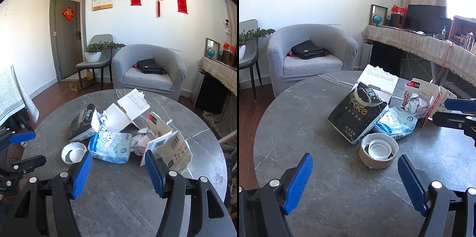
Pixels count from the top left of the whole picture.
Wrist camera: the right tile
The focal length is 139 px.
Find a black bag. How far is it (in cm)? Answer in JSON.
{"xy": [357, 114], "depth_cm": 18.6}
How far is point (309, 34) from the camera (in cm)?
119.9
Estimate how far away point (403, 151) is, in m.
0.192
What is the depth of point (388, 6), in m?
1.337
